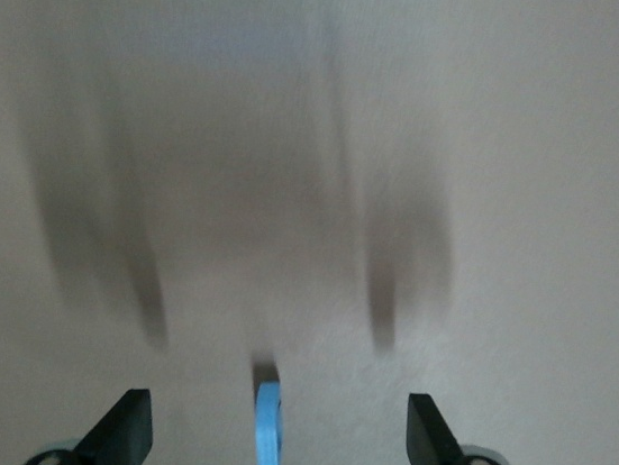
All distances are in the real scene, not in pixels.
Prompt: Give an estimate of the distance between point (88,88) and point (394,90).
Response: Approximately 112 mm.

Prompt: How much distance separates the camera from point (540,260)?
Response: Roughly 167 mm.

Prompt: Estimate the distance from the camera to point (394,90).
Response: Somewhere near 157 mm.

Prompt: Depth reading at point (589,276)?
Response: 167 mm.

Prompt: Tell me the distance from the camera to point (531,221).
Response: Maybe 164 mm.

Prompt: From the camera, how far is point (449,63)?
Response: About 154 mm from the camera.

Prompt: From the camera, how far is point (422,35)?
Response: It's roughly 153 mm from the lens.

